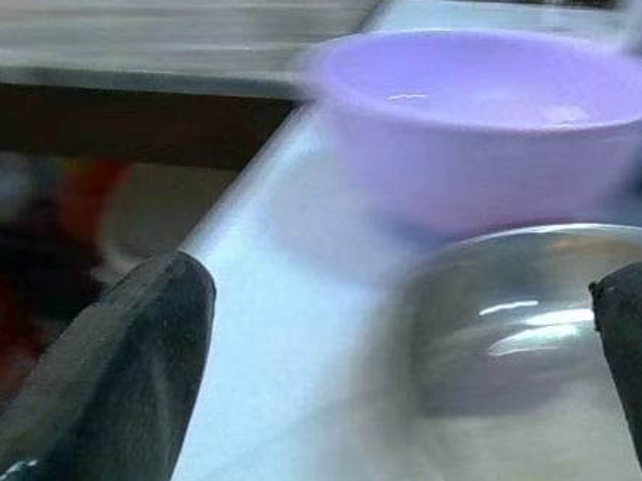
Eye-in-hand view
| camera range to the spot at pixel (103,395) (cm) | 6.3 |
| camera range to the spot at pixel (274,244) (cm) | 23.9 |
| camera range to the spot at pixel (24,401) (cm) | 6.2 |
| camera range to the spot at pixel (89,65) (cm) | 46.9 |
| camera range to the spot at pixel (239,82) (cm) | 43.9 |
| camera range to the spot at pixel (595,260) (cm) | 19.3 |
